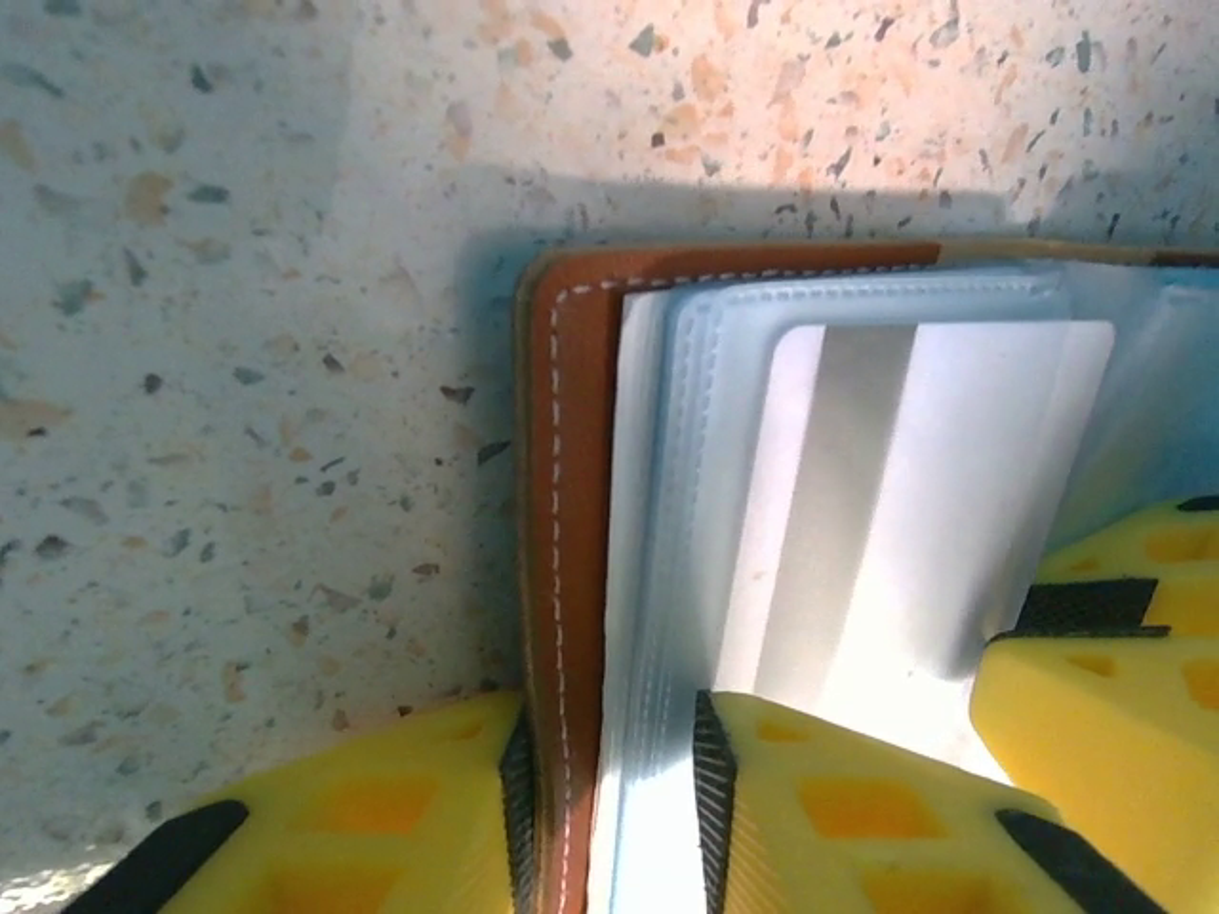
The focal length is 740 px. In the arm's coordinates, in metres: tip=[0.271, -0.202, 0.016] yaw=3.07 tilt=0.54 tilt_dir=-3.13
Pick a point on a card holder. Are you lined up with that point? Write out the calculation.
Card holder: pixel (568, 574)
Where the gripper would land: (619, 728)
Error right in the image ~ -0.008 m
Error up in the image ~ 0.027 m
Image right, in the arm's axes = (cos(yaw), sin(yaw)) = (cos(3.07), sin(3.07)) = (-0.997, 0.072)
Image up, in the arm's axes = (-sin(yaw), cos(yaw)) = (-0.072, -0.997)
Move = error right * image right + error up * image up = -0.008 * (-0.997, 0.072) + 0.027 * (-0.072, -0.997) = (0.006, -0.027) m
New position = tip + move = (0.271, -0.202) + (0.006, -0.027) = (0.277, -0.229) m
Distance to move = sqrt(0.006**2 + (-0.027)**2) = 0.028 m
Lined up (within 0.02 m)? 0.028 >= 0.02, so no
